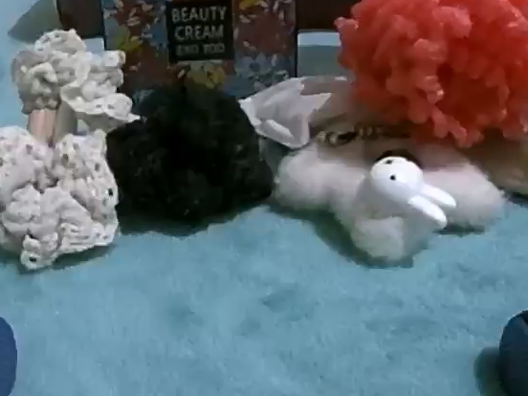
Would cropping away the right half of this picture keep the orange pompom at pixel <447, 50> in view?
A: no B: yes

A

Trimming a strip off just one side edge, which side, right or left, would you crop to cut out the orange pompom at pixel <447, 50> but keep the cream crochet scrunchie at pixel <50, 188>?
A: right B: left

A

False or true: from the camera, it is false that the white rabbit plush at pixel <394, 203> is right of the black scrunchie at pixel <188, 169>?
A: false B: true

A

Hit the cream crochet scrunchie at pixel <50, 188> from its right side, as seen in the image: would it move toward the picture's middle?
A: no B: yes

A

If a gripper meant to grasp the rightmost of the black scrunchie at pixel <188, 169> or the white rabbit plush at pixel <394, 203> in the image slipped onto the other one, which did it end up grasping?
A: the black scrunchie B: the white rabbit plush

A

